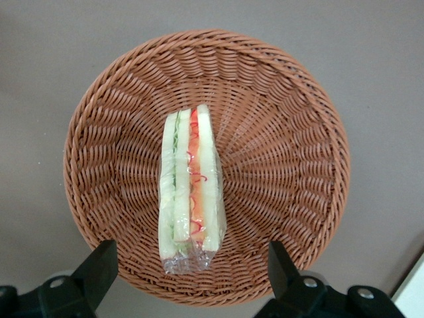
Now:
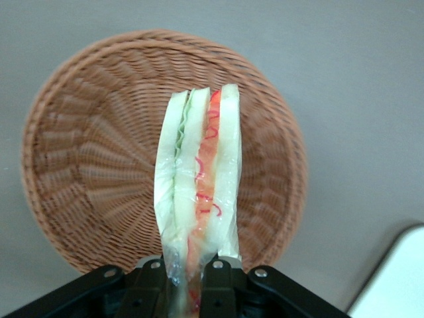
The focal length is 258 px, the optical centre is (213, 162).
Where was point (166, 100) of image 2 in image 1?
[209, 99]
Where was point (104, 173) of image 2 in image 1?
[140, 170]
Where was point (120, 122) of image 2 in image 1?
[161, 119]
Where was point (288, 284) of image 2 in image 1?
on the gripper
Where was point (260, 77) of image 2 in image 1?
[309, 79]
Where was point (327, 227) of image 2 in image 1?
[357, 232]
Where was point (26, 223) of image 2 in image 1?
[53, 220]
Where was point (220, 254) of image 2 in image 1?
moved
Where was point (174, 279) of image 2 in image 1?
moved
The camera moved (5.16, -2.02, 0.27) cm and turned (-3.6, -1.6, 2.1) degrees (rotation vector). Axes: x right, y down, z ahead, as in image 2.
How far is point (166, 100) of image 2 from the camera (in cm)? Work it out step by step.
Match in image 1: (209, 99)
Lens distortion: small
Corrected for the turn = (209, 99) rotated by (3.6, 1.6, -2.1) degrees = (214, 82)
Shift in x = 214 - 166 = 48 px
Pixels from centre = 214 - 213 = 1 px
Depth = (focal length × move right - pixels from centre × move ahead) / shift = (258 × 5.16 - 1 × 0.27) / 48 = (1331.28 - 0.27) / 48 = 1331.01 / 48 = 27.7 cm
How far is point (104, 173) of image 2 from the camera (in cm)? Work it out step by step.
Match in image 1: (140, 170)
Lens distortion: small
Corrected for the turn = (140, 170) rotated by (3.6, 1.6, -2.1) degrees = (148, 156)
Shift in x = 148 - 104 = 44 px
Pixels from centre = 148 - 213 = -65 px
Depth = (focal length × move right - pixels from centre × move ahead) / shift = (258 × 5.16 - (-65) × 0.27) / 44 = (1331.28 - (-17.55)) / 44 = 1348.83 / 44 = 30.7 cm
